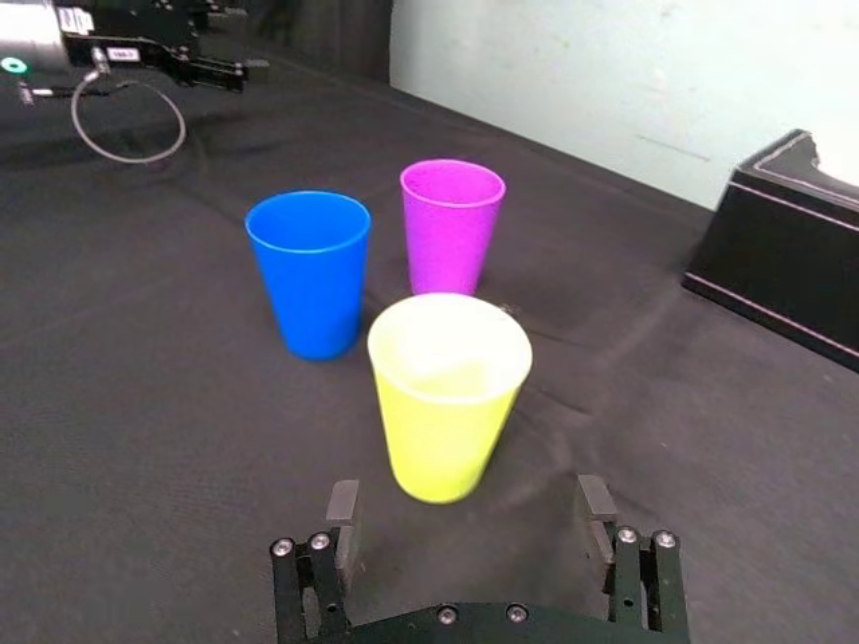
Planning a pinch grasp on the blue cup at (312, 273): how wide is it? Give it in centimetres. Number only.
5.6
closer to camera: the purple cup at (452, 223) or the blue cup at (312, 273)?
blue cup
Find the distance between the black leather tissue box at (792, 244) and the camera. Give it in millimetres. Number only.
332
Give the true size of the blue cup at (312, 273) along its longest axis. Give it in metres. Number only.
0.093
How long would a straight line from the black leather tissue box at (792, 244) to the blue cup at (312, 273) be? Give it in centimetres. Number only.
29.7
